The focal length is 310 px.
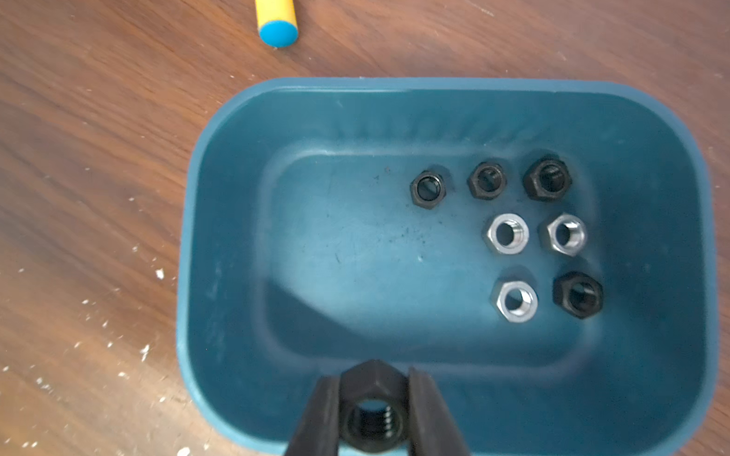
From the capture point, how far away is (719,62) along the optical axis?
219 mm

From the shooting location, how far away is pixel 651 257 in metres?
0.169

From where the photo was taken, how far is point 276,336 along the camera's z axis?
0.207 metres

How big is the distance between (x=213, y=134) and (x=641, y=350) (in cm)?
24.6

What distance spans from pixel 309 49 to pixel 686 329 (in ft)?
0.872

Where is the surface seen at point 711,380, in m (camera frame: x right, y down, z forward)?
(0.154, 0.063, 0.142)

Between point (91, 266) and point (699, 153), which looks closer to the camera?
point (699, 153)

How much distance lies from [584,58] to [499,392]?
8.72 inches

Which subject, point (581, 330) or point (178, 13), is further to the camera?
point (178, 13)

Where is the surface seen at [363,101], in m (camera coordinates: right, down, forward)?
(0.000, -0.061, 0.158)

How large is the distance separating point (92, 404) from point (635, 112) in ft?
1.187

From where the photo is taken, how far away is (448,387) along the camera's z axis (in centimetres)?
19.7

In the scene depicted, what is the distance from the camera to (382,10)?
0.741ft

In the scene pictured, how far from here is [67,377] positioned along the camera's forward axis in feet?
0.699

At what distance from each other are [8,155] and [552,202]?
1.278 feet

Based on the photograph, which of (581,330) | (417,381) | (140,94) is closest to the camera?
(417,381)

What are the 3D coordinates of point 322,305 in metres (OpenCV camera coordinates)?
(-0.029, 0.048, 0.210)

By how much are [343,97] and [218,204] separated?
88 millimetres

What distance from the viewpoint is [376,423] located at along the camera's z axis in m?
0.092

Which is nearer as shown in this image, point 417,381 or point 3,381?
point 417,381

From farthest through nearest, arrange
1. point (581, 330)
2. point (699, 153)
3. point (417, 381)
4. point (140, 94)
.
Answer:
point (140, 94) → point (581, 330) → point (699, 153) → point (417, 381)

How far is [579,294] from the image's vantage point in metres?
0.201

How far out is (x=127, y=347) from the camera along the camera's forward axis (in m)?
0.213
